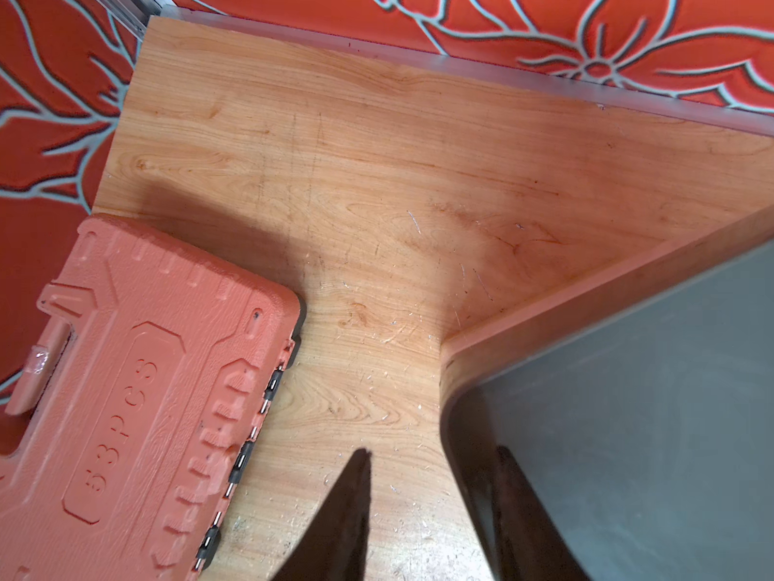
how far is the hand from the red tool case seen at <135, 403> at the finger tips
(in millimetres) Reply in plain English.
That's about 277 mm.
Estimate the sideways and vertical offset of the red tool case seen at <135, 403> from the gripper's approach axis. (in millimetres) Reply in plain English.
Move the gripper 227 mm left and 104 mm down.
